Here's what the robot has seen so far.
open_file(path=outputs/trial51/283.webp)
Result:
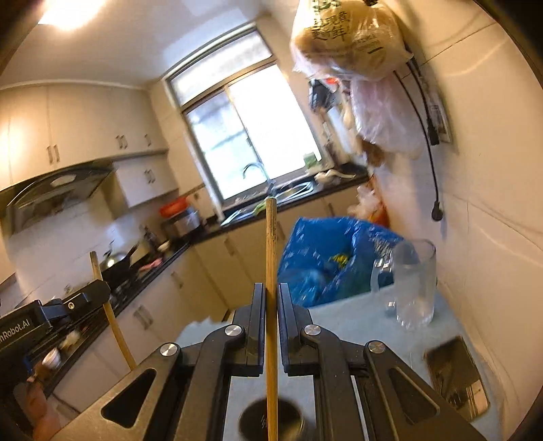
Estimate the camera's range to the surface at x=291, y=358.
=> About 0.07 metres from the camera.
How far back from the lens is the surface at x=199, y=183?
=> Its depth is about 2.00 metres.
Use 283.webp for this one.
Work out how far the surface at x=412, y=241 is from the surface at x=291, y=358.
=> Best guess: 0.33 metres.
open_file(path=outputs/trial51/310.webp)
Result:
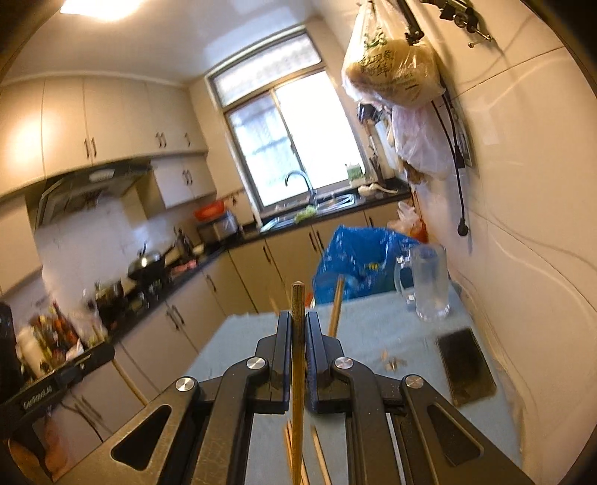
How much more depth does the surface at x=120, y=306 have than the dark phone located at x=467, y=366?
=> 0.77 metres behind.
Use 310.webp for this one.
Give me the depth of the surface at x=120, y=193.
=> 1.38 metres or so.
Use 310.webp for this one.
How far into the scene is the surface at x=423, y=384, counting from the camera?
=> Somewhere near 0.06 metres.
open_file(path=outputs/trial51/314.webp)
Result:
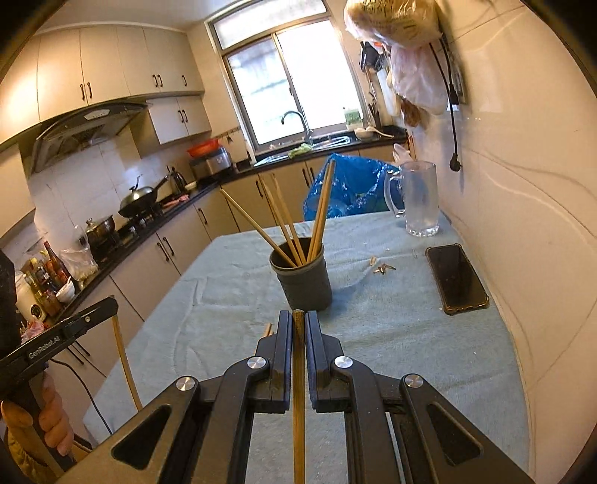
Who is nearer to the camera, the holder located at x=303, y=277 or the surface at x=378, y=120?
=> Going with the holder located at x=303, y=277.
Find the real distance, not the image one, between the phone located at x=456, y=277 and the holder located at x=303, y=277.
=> roughly 0.26 metres
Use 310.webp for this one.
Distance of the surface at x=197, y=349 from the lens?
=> About 1.27 metres.
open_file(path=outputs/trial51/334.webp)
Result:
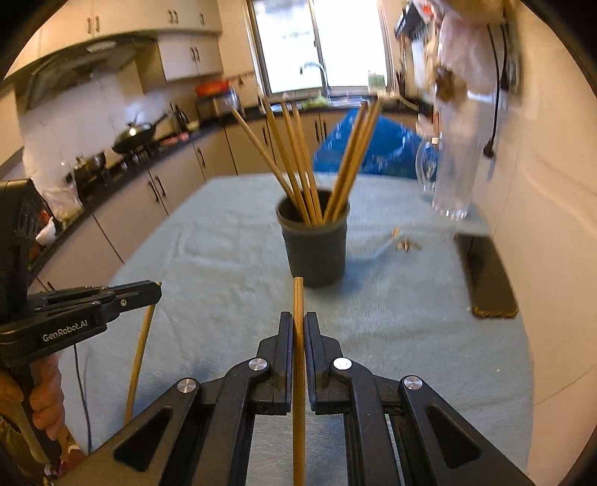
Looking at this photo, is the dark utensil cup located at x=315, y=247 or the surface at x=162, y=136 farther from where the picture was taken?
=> The surface at x=162, y=136 lies farther out.
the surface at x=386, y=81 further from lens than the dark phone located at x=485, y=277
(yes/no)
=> Yes
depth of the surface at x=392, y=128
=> The surface at x=392, y=128 sits about 0.64 metres away.
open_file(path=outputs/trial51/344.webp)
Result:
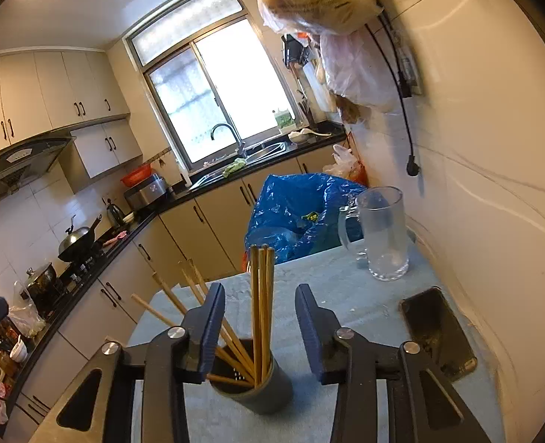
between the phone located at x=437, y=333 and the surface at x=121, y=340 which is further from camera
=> My answer is the surface at x=121, y=340.
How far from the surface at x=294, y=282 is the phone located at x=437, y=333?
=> Approximately 0.30 metres.
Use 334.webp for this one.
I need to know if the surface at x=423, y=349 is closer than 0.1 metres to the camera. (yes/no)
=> No
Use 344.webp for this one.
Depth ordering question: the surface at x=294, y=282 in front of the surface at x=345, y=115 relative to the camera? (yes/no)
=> Yes
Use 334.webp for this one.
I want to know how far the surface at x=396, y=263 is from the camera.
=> Roughly 0.30 metres.
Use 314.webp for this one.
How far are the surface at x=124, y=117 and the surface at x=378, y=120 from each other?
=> Straight line: 1.90 metres.
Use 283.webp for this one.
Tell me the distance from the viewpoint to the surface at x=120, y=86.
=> Its depth is about 1.27 metres.
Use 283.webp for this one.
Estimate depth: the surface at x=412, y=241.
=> Maybe 0.29 metres.
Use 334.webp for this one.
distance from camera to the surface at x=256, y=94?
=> I'd estimate 1.66 metres.
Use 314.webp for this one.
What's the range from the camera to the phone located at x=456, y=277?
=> That's 0.31 metres.
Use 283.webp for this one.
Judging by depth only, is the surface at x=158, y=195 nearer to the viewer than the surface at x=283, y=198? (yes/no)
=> No
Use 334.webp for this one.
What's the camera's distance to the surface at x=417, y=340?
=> 0.21 metres or so.
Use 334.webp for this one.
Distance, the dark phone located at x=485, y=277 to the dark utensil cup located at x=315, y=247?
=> Around 0.25 metres, point to point.
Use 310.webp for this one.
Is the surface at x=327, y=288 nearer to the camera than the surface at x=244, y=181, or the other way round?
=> The surface at x=327, y=288, by the look of it.
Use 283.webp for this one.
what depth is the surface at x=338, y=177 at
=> It's roughly 1.29 metres from the lens.
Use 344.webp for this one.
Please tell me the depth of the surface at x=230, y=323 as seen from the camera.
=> That's 0.42 metres.
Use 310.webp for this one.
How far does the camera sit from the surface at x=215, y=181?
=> Maybe 2.17 metres.
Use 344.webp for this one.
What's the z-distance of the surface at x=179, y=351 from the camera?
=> 0.07 metres or so.
